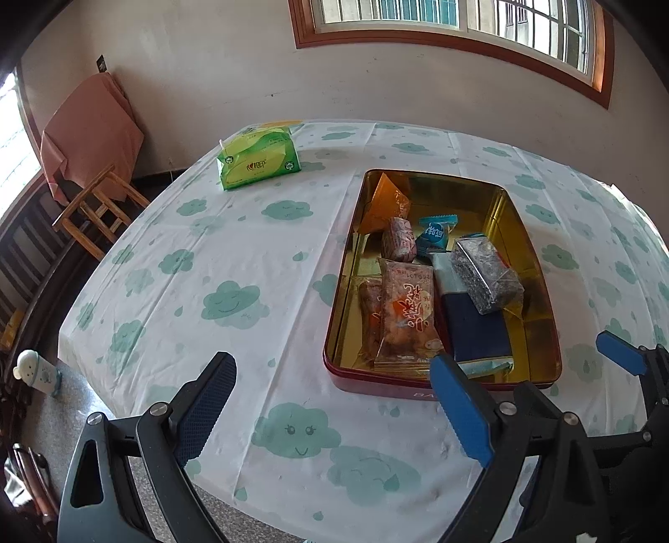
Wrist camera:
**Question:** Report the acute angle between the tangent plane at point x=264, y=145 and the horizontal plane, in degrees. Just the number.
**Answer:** 43

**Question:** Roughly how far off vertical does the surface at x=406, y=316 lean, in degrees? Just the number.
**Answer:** 87

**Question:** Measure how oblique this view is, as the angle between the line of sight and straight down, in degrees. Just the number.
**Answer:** 40

